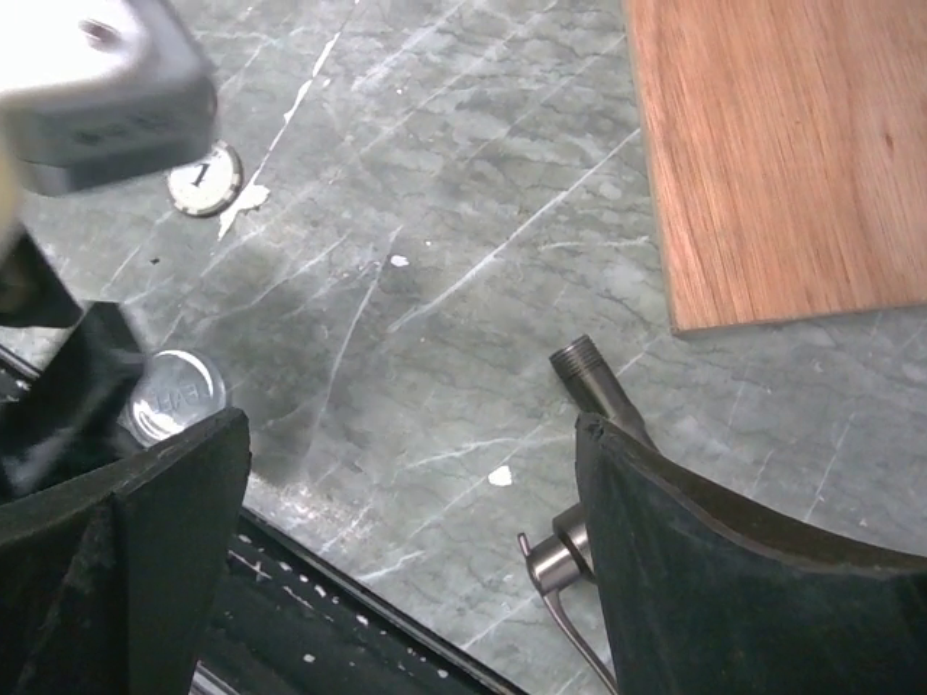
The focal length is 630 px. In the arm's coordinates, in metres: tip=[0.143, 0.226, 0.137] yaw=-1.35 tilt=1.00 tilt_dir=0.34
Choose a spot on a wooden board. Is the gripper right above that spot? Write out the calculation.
Wooden board: pixel (840, 109)
Where the gripper would land: (474, 421)
Offset right in the image ≈ 0.152 m
Offset up in the image ≈ 0.126 m
Image right, in the arm's axes = (cos(yaw), sin(yaw)) = (cos(-1.35), sin(-1.35)) = (0.219, -0.976)
Image up, in the arm's axes = (-sin(yaw), cos(yaw)) = (0.976, 0.219)
Move = offset right · image right + offset up · image up = 0.152 · (0.219, -0.976) + 0.126 · (0.976, 0.219) = (0.156, -0.121) m
Goal = tip + move = (0.143, 0.226) + (0.156, -0.121) = (0.299, 0.105) m
Distance to move = √(0.156² + (-0.121)²) = 0.197 m
Lined up (within 0.02 m)? 0.197 ≥ 0.02, so no
